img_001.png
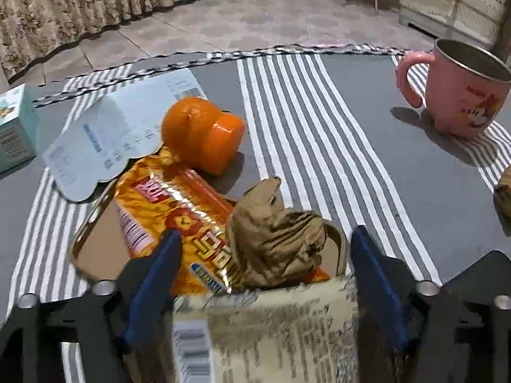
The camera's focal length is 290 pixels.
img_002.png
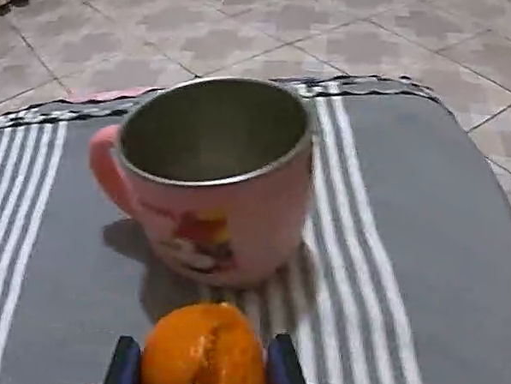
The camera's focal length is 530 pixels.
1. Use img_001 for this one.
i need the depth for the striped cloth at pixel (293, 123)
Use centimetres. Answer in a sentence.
The striped cloth at pixel (293, 123) lies at roughly 22.6 centimetres from the camera.
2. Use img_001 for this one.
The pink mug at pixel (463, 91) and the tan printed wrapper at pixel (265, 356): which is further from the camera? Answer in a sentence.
Between the pink mug at pixel (463, 91) and the tan printed wrapper at pixel (265, 356), the object deeper in the scene is the pink mug.
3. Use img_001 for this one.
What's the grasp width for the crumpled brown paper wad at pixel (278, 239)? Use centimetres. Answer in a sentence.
To fit around the crumpled brown paper wad at pixel (278, 239), the fingers should spread 4.3 centimetres.
